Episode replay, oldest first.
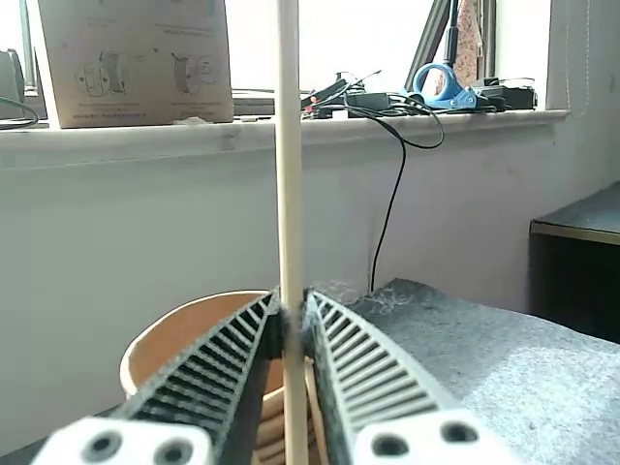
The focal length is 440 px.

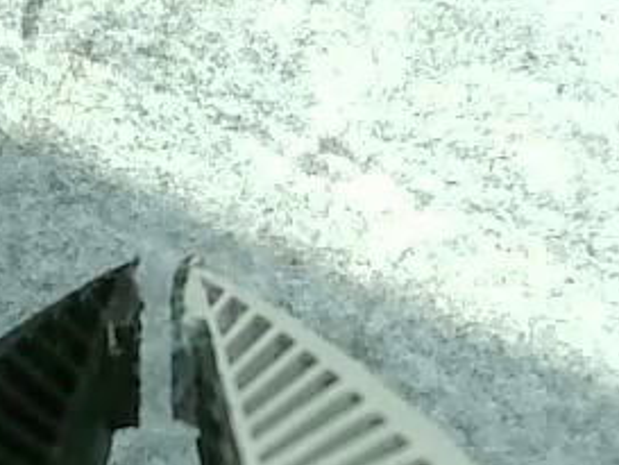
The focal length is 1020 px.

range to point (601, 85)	0.213m
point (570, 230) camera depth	0.212m
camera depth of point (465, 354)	0.214m
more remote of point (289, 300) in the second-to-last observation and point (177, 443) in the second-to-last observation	point (289, 300) in the second-to-last observation
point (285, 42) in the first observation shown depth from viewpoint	0.118m
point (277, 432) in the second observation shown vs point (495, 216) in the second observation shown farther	point (495, 216) in the second observation shown
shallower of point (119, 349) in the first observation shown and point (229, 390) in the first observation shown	point (229, 390) in the first observation shown
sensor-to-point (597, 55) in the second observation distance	0.214m
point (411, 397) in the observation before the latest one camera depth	0.087m
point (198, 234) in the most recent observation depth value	0.227m
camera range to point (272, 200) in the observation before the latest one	0.613m
